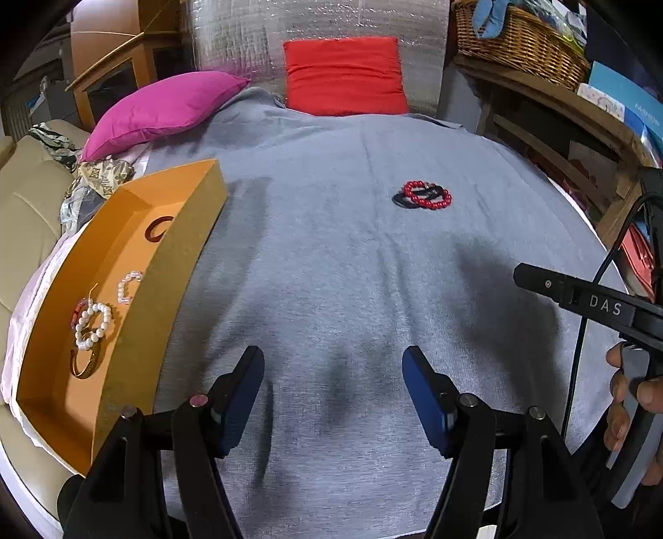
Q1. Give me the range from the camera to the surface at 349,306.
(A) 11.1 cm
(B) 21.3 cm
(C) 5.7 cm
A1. B

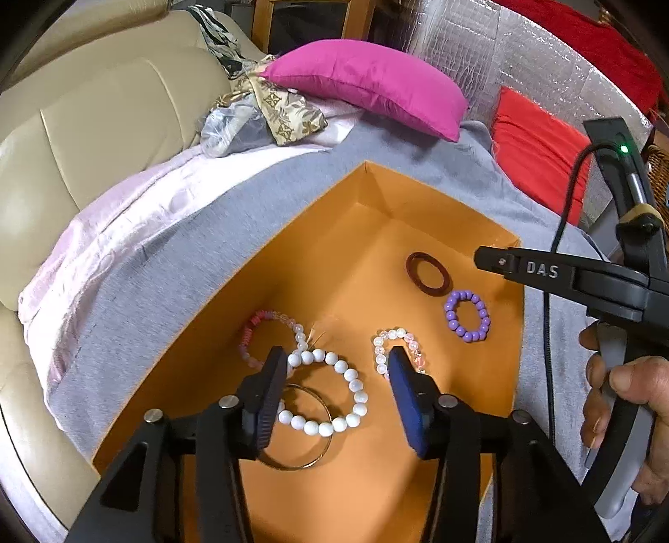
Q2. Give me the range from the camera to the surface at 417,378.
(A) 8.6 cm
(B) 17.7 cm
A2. A

